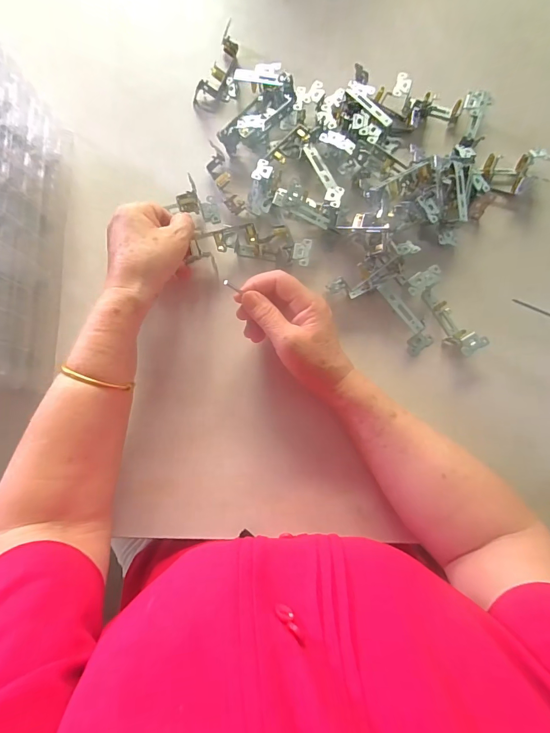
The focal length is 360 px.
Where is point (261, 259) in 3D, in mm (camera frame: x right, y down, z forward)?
(-16, -131, 438)

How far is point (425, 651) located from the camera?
0.197 meters

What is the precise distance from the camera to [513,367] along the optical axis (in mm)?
417

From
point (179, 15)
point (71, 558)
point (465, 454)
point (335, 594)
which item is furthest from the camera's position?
point (179, 15)

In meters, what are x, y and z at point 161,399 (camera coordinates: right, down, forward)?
(-0.132, 0.038, 0.416)

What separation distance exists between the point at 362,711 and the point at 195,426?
288 millimetres

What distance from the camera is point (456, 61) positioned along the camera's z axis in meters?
0.457

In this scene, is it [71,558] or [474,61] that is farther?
[474,61]

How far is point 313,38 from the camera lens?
0.480 metres

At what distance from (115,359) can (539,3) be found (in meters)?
0.686

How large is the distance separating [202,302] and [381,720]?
0.383 meters

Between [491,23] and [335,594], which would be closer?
[335,594]

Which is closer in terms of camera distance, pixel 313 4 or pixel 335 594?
pixel 335 594

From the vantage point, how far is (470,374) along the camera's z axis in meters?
0.417

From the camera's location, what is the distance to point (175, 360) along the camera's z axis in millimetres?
424

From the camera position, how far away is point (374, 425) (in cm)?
35.0

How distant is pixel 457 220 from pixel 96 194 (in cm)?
43.9

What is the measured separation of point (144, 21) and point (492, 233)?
53.9 cm

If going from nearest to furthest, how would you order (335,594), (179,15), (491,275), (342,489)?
(335,594) → (342,489) → (491,275) → (179,15)

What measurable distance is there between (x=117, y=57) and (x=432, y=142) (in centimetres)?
42.7

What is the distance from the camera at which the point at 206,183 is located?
44.4 centimetres

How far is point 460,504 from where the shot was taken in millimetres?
323

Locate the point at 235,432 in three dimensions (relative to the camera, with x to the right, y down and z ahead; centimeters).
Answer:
(-4.5, 7.6, 40.8)
